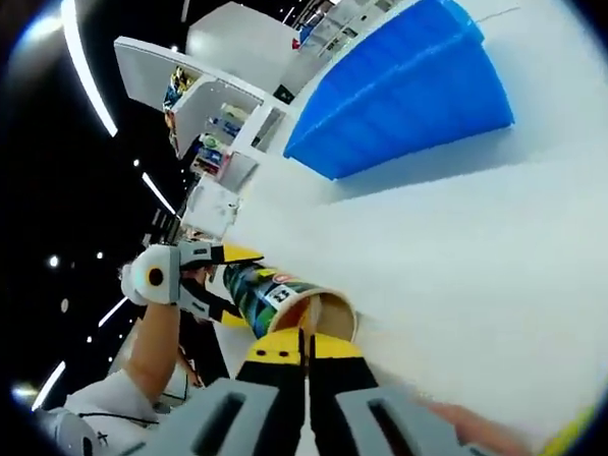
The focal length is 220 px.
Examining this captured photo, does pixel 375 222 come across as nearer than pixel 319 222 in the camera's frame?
Yes

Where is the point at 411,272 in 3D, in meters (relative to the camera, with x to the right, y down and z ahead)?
(0.070, 0.029, 0.126)

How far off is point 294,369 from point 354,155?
7.35 inches

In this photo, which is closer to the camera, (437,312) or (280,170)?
(437,312)

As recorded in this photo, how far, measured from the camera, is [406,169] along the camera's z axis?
165 mm

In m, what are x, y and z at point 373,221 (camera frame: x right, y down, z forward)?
(0.060, -0.006, 0.179)

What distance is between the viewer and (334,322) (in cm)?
13.9

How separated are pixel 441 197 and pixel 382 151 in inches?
2.93

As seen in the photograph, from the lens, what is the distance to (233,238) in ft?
2.453

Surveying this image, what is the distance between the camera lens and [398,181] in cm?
16.9

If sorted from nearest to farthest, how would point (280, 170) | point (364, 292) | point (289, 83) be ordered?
1. point (364, 292)
2. point (280, 170)
3. point (289, 83)

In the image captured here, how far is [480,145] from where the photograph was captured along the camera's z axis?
4.09 inches

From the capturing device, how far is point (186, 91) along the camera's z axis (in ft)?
2.577

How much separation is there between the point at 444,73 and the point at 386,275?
139 millimetres

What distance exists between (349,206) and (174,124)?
3.555 feet

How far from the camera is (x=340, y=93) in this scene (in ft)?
0.897

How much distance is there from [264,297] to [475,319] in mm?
128

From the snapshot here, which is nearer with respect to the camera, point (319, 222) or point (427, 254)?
point (427, 254)

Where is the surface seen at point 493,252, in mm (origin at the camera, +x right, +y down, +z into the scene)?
(101, 14, 81)

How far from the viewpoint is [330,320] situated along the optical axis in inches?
5.50

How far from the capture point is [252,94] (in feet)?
3.065

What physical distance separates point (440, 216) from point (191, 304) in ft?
0.953

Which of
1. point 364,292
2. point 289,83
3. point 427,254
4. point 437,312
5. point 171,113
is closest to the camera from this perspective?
point 437,312
